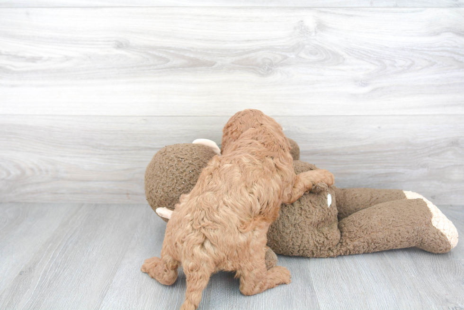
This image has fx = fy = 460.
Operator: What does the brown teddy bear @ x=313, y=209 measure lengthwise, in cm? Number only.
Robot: 58.0
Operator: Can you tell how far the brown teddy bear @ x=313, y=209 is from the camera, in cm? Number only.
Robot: 82.4
